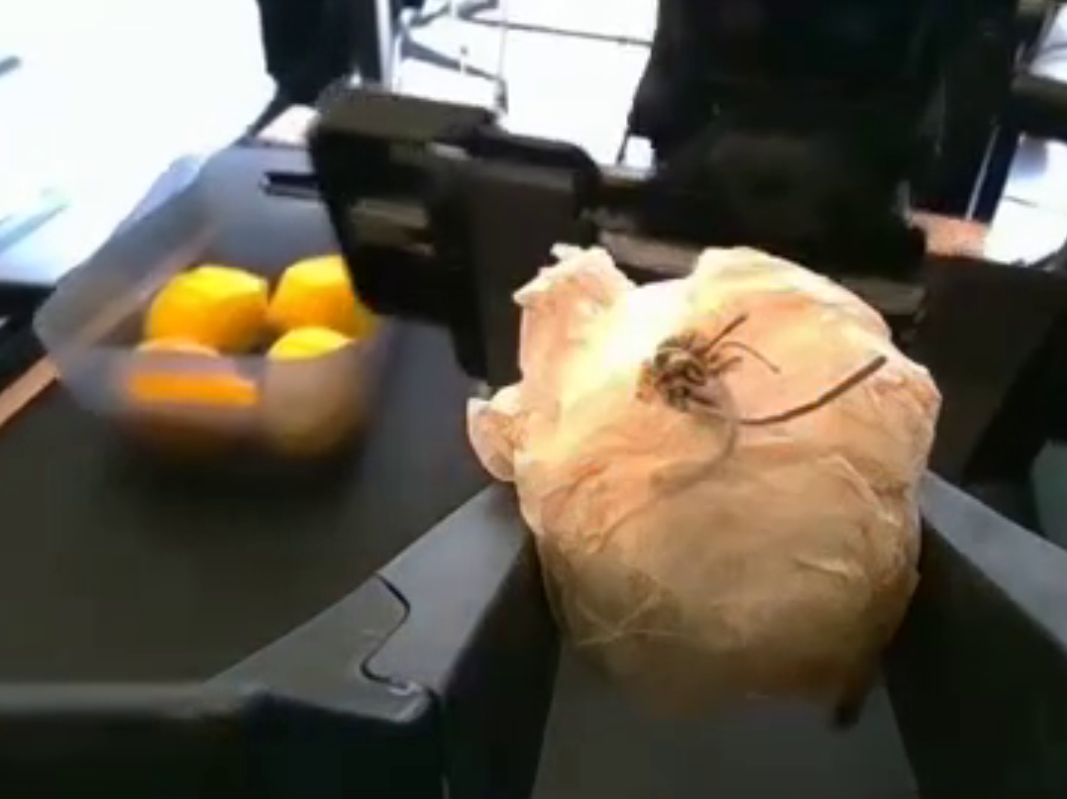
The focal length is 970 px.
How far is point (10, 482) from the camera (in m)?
0.439
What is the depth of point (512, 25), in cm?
271.6
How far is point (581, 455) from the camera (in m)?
0.087
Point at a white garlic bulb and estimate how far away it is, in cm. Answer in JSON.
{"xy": [714, 461], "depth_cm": 8.5}
